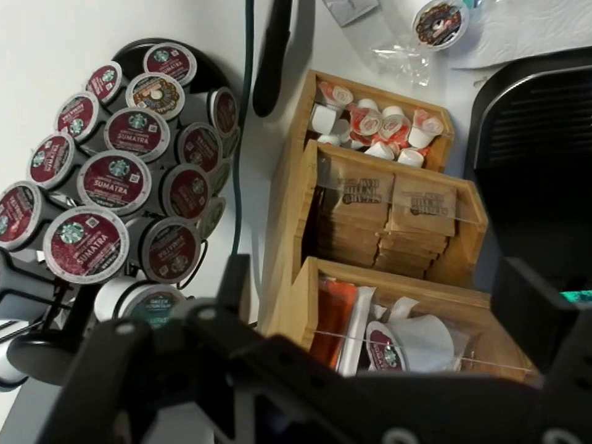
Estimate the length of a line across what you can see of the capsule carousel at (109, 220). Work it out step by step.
Actual span ≈ 36.9 cm
Edge pixels: (0, 389), (213, 62)
Span in pixels = √((213 - 0)² + (389 - 62)²) = 390 px
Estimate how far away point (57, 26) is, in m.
0.487
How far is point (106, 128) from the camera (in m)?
0.365
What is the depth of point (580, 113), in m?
0.486
